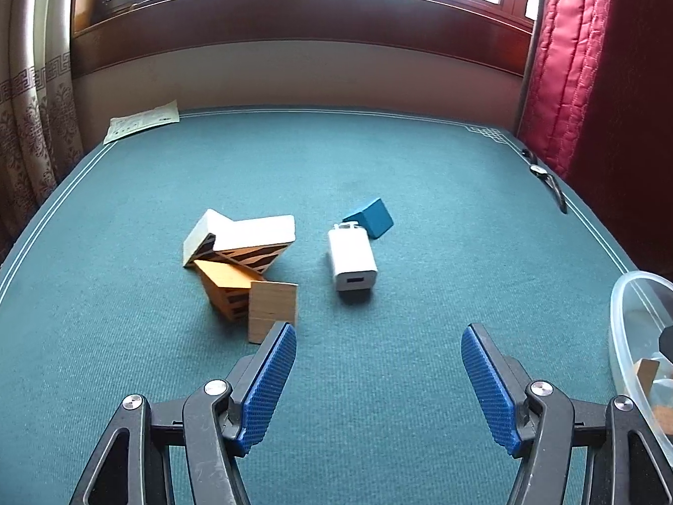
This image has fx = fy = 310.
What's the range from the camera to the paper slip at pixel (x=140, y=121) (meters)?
0.382 m
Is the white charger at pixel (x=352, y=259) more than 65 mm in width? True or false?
false
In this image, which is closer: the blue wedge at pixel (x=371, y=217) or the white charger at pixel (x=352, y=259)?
the white charger
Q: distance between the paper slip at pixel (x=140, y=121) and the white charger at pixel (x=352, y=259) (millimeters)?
484 mm
